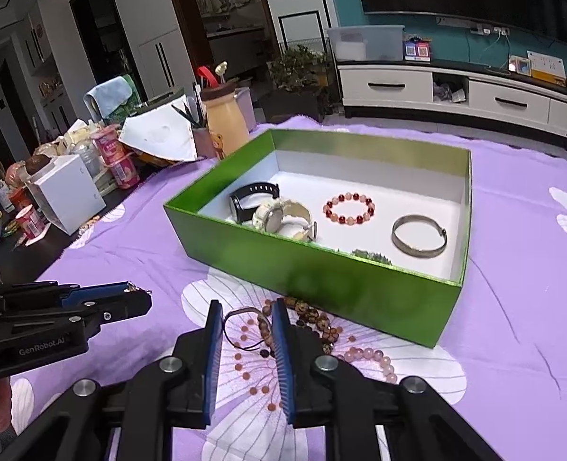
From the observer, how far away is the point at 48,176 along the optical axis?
0.374 meters

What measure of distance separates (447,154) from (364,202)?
11.8 cm

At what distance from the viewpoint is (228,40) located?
2826 mm

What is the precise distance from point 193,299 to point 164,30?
291.5 centimetres

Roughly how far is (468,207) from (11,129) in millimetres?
5384

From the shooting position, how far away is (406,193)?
0.342 metres

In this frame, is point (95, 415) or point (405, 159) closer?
point (95, 415)

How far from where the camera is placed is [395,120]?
5.557ft

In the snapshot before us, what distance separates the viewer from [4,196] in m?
0.545

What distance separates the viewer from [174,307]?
0.266 m

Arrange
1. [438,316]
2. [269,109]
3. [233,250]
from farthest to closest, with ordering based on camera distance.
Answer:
[269,109]
[233,250]
[438,316]

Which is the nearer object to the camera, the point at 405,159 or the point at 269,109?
the point at 405,159

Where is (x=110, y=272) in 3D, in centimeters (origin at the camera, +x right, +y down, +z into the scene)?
(-22.0, 5.4, 32.3)

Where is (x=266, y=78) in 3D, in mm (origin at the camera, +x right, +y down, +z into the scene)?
(-183, -1996, 3467)

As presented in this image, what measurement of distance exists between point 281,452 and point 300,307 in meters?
0.119

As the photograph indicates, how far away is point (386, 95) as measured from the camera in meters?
1.609

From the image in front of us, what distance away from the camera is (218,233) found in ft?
0.824

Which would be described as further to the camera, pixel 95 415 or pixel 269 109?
pixel 269 109

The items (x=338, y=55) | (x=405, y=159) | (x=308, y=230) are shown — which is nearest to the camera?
(x=308, y=230)

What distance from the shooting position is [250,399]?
0.185 m

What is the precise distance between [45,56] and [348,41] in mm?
3619

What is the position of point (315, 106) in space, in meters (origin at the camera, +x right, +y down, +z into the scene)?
(0.214, -0.770, 1.711)

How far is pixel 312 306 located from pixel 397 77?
1736 mm
